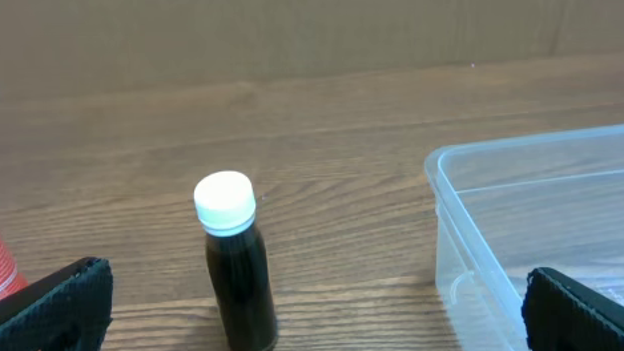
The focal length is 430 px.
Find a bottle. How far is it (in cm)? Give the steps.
Pixel: (225, 201)
Opposite edges: (209, 271), (266, 260)
Span in pixels = sqrt((266 - 209)**2 + (271 - 260)**2) = 58 px
Physical span ~ 3.0 cm
Distance from the camera = focal length * physical span / span in pixels = 430 * 3.0 / 58 = 22.2 cm
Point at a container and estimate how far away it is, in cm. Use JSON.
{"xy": [606, 202], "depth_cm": 28.0}
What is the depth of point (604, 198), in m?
0.278
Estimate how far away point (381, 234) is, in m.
0.339
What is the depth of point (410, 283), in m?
0.297
